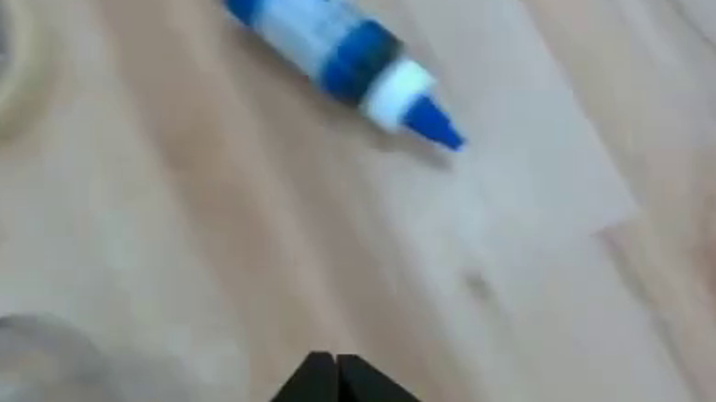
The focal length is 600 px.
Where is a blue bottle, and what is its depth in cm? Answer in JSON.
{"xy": [325, 39], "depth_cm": 23.8}
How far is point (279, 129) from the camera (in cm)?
27.1
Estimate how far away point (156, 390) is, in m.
0.27
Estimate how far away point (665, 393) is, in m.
0.24
